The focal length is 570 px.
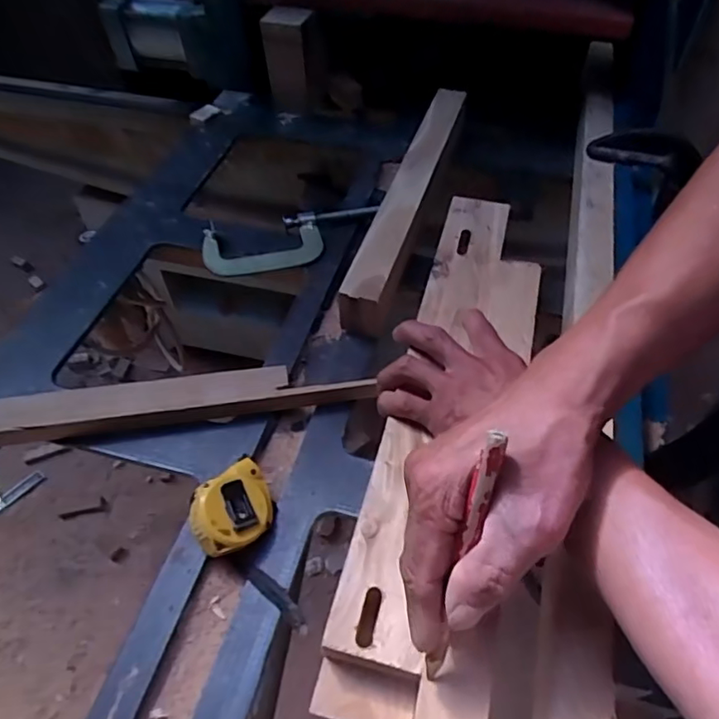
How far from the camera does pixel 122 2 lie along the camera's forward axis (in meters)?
0.790

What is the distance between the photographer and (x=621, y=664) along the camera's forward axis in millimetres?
325

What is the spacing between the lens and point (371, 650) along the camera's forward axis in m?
0.320

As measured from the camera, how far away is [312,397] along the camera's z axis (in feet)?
1.582

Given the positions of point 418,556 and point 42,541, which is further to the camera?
point 42,541

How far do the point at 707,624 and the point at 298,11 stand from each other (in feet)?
2.509

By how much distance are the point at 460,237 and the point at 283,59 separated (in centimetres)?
39.7

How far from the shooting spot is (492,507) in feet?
0.847

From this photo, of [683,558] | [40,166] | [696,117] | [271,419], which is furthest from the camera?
[696,117]

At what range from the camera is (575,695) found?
313 mm

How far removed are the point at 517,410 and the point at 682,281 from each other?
10.3 centimetres

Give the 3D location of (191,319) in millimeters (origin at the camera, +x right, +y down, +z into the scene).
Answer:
(-401, -96, 1367)

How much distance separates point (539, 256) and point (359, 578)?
2.555ft

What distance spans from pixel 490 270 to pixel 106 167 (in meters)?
0.905

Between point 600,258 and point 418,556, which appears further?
point 600,258

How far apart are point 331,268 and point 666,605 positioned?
0.441 metres

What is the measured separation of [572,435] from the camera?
0.264 metres

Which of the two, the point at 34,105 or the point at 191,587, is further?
the point at 34,105

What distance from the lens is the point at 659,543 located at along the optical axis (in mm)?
249

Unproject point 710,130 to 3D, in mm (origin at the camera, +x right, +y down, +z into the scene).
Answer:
(1084, -708, 1712)

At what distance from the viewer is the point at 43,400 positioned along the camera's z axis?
0.470 metres

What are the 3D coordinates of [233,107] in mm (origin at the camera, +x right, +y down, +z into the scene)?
(-175, -352, 790)

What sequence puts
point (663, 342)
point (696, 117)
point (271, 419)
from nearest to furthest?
1. point (663, 342)
2. point (271, 419)
3. point (696, 117)
